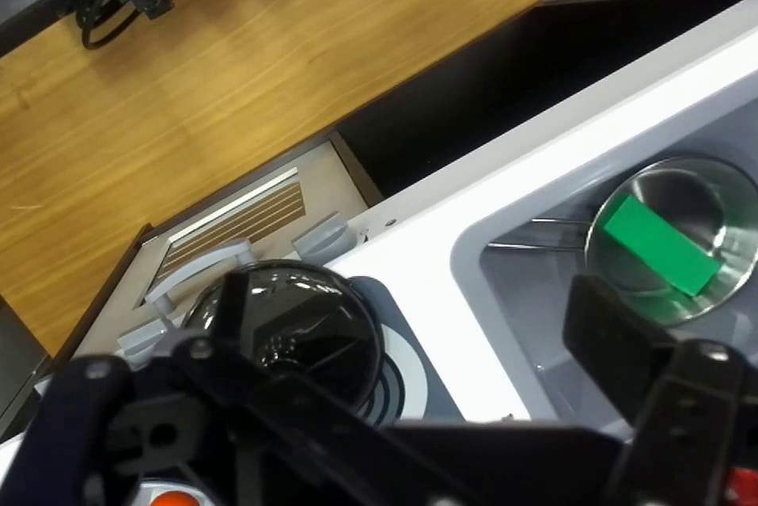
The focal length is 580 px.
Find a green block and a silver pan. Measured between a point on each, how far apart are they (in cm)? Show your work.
Green block: pixel (660, 245), depth ≈ 39.4 cm
Silver pan: pixel (688, 192), depth ≈ 39.7 cm
Gap across the image ≈ 4.2 cm
Depth gap = 39.7 - 39.4 = 0.3 cm
Total distance = sqrt(gap across the image^2 + depth gap^2) = sqrt(4.2^2 + 0.3^2) = 4.2 cm
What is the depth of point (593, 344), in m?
0.15
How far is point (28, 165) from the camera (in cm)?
82.7
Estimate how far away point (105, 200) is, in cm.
85.0
